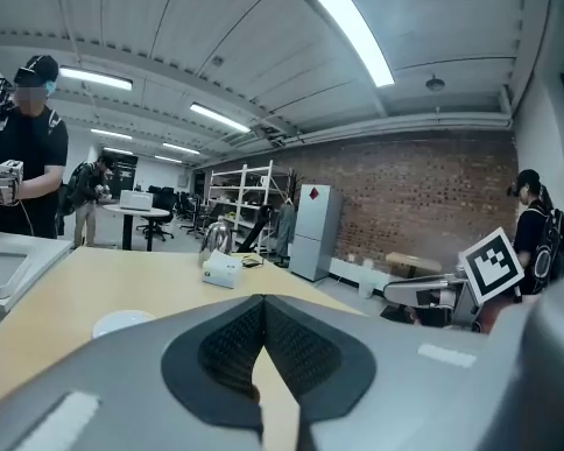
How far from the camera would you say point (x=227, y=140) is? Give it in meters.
about 4.20 metres
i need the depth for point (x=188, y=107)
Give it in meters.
about 2.84 metres
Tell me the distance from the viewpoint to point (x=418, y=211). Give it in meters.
about 2.22 metres
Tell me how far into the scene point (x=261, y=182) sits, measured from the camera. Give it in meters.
about 3.70 metres
